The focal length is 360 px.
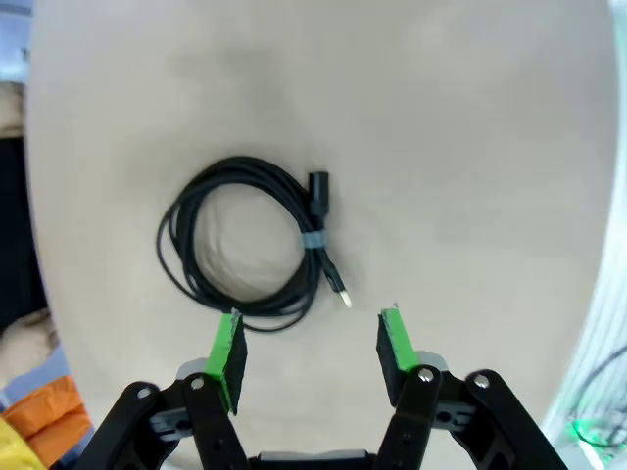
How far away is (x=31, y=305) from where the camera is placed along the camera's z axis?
1.475 ft

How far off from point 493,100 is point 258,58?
180mm

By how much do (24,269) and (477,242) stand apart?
60.0 cm

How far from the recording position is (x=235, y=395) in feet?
0.382

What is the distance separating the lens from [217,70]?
0.833 ft

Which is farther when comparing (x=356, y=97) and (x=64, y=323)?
(x=64, y=323)

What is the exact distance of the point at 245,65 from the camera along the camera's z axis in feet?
0.818

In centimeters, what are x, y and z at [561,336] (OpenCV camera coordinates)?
(22.7, 8.6, 25.9)

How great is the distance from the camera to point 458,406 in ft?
0.308

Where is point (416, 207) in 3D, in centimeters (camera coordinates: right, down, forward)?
(7.8, -2.5, 25.6)

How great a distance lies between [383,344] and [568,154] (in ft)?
0.726

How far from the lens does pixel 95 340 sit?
14.23 inches

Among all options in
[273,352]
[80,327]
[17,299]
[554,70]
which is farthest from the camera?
[17,299]

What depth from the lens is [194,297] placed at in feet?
0.990

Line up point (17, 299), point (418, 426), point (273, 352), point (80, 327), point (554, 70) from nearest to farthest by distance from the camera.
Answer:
point (418, 426) < point (554, 70) < point (273, 352) < point (80, 327) < point (17, 299)

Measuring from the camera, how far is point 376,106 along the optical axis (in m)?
0.241

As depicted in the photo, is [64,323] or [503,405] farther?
[64,323]

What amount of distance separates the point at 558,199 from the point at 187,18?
33.7 centimetres

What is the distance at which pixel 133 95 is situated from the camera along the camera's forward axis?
27.1cm

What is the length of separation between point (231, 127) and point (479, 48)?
200 millimetres

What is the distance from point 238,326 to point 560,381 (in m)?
0.323

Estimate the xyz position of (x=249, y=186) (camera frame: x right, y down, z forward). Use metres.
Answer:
(-0.050, -0.043, 0.275)

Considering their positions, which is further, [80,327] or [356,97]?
[80,327]
